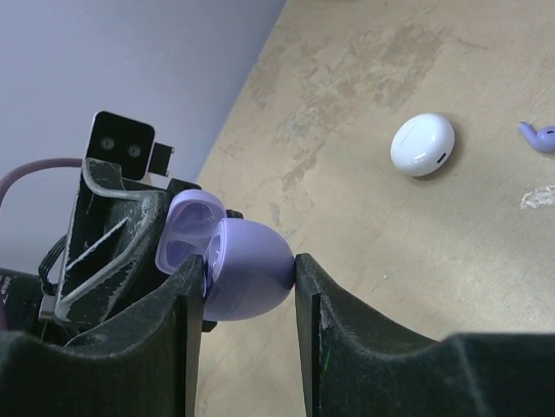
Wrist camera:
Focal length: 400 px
Is the lilac earbud located on the left relative to the gripper in this image? Nope
